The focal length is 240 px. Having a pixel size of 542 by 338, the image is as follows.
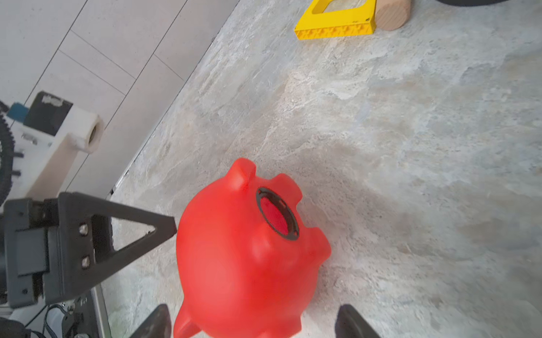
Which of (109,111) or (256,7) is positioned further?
(109,111)

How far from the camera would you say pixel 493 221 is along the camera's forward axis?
0.572 feet

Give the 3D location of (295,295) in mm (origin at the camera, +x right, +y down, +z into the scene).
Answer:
(15, 77, 158)

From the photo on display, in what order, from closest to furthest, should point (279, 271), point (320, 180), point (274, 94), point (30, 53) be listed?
point (279, 271) → point (320, 180) → point (274, 94) → point (30, 53)

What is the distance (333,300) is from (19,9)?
586mm

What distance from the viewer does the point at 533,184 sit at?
0.563 ft

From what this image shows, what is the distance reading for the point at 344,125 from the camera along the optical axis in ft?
0.846

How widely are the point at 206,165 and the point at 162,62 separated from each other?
0.305 m

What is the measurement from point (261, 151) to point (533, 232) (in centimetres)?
23.1

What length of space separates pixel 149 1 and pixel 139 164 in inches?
11.61

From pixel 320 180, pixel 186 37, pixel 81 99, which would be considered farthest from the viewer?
pixel 186 37

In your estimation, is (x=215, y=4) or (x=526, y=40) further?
(x=215, y=4)

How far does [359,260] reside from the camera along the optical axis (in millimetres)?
205

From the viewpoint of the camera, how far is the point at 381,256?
19.8 centimetres

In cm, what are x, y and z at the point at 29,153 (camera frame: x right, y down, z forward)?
(-19.9, -1.2, 18.6)

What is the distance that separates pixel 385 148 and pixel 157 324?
8.46 inches

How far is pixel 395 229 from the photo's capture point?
200 millimetres

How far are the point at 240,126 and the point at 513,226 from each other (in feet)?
0.912

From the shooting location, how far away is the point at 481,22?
0.228 m

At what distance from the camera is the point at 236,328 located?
0.472ft

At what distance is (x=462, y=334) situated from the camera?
16.0 centimetres

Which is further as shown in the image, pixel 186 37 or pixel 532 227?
pixel 186 37

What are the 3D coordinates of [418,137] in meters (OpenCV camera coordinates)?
(0.123, -0.024, 0.218)
